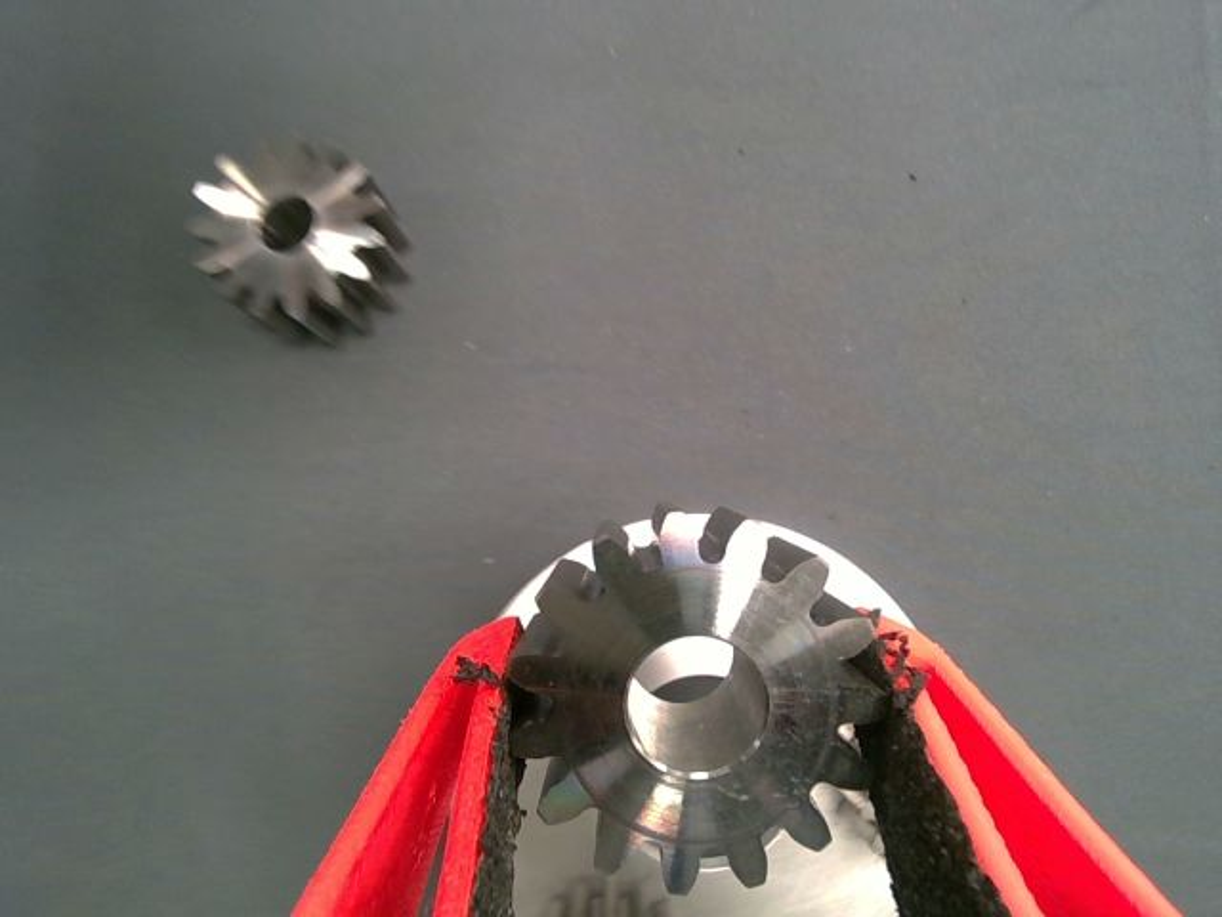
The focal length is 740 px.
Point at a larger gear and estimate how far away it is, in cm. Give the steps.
Location: (694, 696)
Opposite edges: (526, 634), (863, 769)
Apparent size = sqrt((863 - 526)**2 + (769 - 634)**2) = 363 px
Actual size ~ 4.1 cm
Depth = focal length * actual size / apparent size = 740 * 4.1 / 363 = 8.4 cm
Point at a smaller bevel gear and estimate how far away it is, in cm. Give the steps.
Location: (302, 234)
Opposite edges: (242, 308), (357, 165)
Apparent size = sqrt((357 - 242)**2 + (308 - 165)**2) = 184 px
Actual size ~ 4.8 cm
Depth = focal length * actual size / apparent size = 740 * 4.8 / 184 = 19.3 cm
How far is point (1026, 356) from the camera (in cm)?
20.9
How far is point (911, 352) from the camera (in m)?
0.209
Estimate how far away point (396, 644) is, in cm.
20.2
